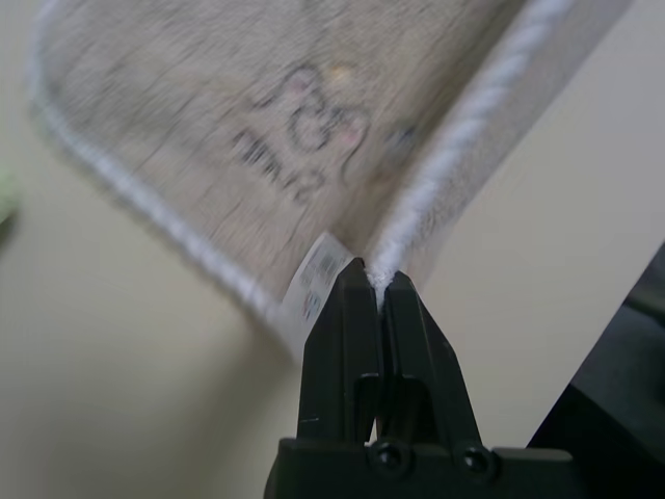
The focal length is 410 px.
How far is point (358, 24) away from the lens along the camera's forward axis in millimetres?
166

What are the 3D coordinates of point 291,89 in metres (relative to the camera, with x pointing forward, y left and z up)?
(0.170, 0.018, 0.067)

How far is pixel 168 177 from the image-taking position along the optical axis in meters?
0.18

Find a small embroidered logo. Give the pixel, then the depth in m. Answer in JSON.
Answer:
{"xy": [313, 136], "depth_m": 0.171}

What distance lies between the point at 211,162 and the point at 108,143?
4.6cm

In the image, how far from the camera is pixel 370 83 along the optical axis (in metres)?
0.17

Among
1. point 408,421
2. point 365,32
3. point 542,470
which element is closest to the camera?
point 542,470

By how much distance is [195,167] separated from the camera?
175 mm

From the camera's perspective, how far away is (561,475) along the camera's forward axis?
2.43 inches

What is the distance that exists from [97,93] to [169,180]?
4.9 centimetres

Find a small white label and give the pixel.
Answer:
[320,279]

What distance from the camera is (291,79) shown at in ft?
0.56

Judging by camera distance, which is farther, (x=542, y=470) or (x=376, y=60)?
(x=376, y=60)

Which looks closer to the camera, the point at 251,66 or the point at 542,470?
the point at 542,470

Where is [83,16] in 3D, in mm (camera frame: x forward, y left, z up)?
(173, 107, 100)

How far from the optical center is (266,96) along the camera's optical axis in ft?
0.56

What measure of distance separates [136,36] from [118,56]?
0.45 inches

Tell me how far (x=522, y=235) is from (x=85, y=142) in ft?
0.64

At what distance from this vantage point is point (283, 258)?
0.18 metres
